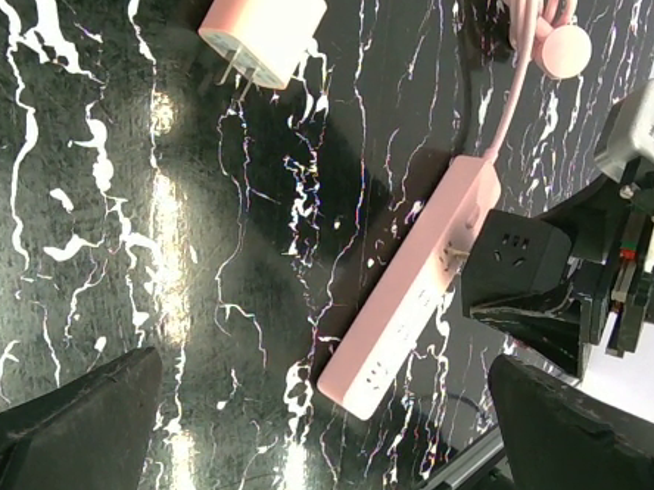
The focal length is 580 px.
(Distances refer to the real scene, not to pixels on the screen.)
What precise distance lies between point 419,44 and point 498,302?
0.551 feet

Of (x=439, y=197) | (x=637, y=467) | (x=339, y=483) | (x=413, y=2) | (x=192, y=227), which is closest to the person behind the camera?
(x=637, y=467)

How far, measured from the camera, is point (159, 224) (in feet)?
0.863

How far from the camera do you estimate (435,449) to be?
0.552 meters

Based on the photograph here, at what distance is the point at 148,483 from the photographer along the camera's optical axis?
0.297m

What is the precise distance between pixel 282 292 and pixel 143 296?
0.292 ft

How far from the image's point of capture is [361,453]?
1.480 ft

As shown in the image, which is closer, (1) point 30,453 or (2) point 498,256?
(1) point 30,453

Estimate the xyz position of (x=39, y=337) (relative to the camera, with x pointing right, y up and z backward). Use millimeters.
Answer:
(-119, -38, -235)

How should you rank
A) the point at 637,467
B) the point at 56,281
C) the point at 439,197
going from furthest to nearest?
the point at 439,197
the point at 56,281
the point at 637,467

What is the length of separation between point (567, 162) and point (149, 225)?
47.0cm

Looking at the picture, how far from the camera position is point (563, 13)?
0.420 metres

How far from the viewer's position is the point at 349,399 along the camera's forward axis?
36.6 cm

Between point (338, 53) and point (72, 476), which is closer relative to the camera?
point (72, 476)

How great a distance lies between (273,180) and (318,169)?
1.34 inches

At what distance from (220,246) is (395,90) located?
0.498 feet

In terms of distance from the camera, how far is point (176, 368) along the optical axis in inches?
11.45

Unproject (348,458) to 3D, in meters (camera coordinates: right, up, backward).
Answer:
(0.017, -0.167, -0.437)

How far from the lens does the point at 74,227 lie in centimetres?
23.4

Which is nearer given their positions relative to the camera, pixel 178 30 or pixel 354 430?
pixel 178 30

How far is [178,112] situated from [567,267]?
0.248 meters

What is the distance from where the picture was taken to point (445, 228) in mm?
393

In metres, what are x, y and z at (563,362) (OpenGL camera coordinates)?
(0.145, -0.072, -0.346)
